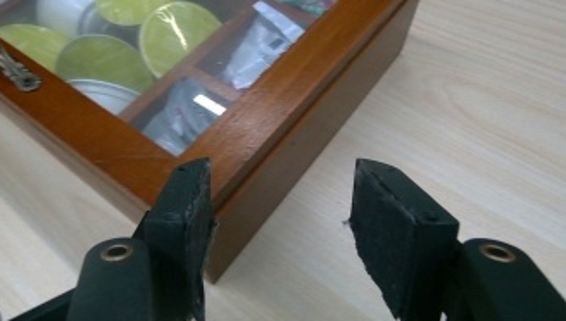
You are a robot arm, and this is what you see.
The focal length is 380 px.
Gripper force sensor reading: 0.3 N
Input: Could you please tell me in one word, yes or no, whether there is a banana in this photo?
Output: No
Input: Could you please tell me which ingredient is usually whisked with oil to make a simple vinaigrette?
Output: Vinegar
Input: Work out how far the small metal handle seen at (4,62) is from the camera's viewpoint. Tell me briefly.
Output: About 15.9 centimeters.
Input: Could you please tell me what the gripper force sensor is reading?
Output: The gripper force sensor is reading 0.3 N.
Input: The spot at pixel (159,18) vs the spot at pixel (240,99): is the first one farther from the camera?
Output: yes
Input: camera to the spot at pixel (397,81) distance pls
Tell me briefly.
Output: 24.6 centimeters from the camera.
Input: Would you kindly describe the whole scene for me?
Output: A brown wooden box with a clear lid sits on a pale, wood-grained surface. Through the lid, you can see round green and white items and some shiny packets in divided compartments. Two dark gripper fingers reach in from the bottom of the view.
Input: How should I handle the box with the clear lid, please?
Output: Please keep it level and support it from underneath, taking care not to press on the clear lid.
